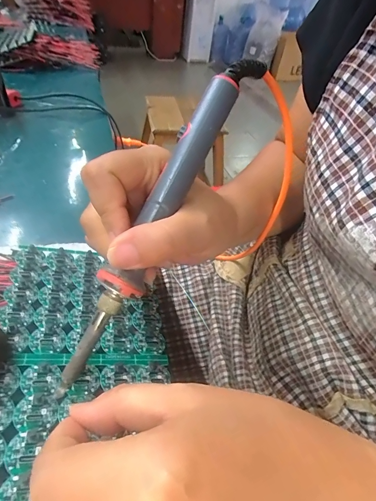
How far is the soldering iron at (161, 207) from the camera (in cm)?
18.1
